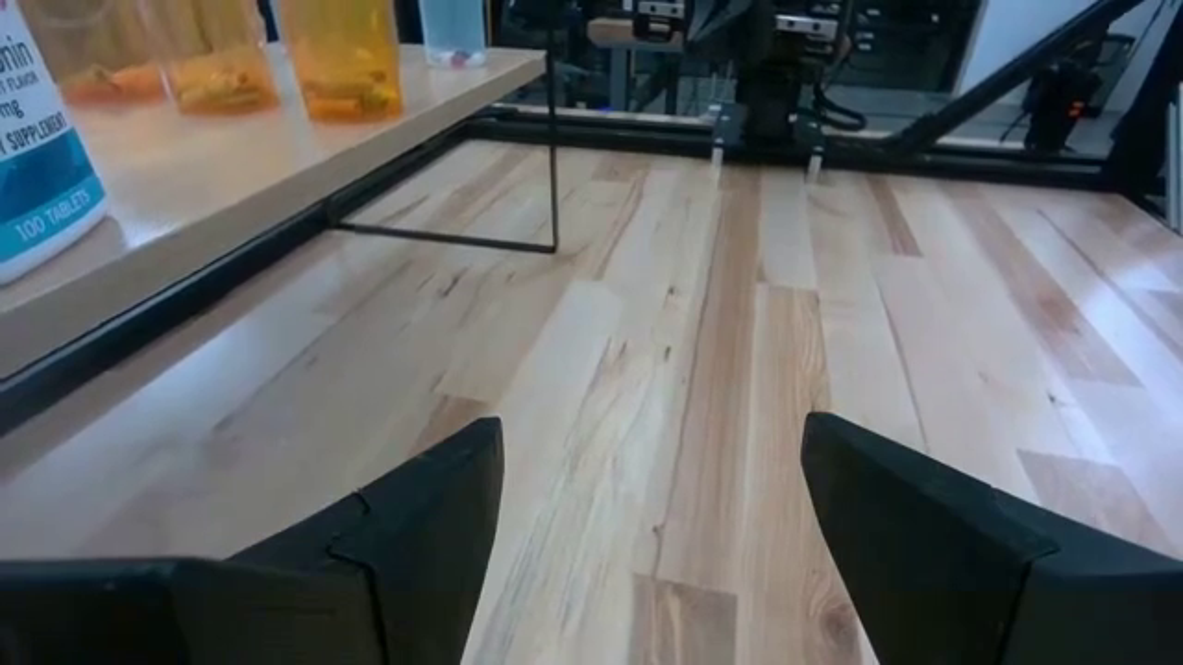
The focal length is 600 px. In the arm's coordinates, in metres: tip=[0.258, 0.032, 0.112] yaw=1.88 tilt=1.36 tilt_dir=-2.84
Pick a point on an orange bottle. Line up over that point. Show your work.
Orange bottle: pixel (339, 34)
Where the gripper would land: below the image
Offset right in the image ≈ -0.117 m
Offset up in the image ≈ 0.192 m
Image right, in the arm's axes = (cos(yaw), sin(yaw)) = (cos(1.88), sin(1.88)) = (-0.304, 0.953)
Image up, in the arm's axes = (-sin(yaw), cos(yaw)) = (-0.953, -0.304)
Move = offset right · image right + offset up · image up = -0.117 · (-0.304, 0.953) + 0.192 · (-0.953, -0.304) = (-0.147, -0.170) m
New position = tip + move = (0.258, 0.032) + (-0.147, -0.170) = (0.111, -0.138) m
Length of the move = √((-0.147)² + (-0.170)²) = 0.225 m
Lined up before moving (within 0.02 m)? 0.225 ≥ 0.02, so no
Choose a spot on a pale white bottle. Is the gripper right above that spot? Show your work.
Pale white bottle: pixel (50, 187)
Where the gripper would land: below the image
Offset right in the image ≈ -0.129 m
Offset up in the image ≈ 0.043 m
Image right, in the arm's axes = (cos(yaw), sin(yaw)) = (cos(1.88), sin(1.88)) = (-0.304, 0.953)
Image up, in the arm's axes = (-sin(yaw), cos(yaw)) = (-0.953, -0.304)
Move = offset right · image right + offset up · image up = -0.129 · (-0.304, 0.953) + 0.043 · (-0.953, -0.304) = (-0.002, -0.136) m
New position = tip + move = (0.258, 0.032) + (-0.002, -0.136) = (0.256, -0.104) m
Length of the move = √((-0.002)² + (-0.136)²) = 0.136 m
Lined up (within 0.02 m)? 0.136 ≥ 0.02, so no
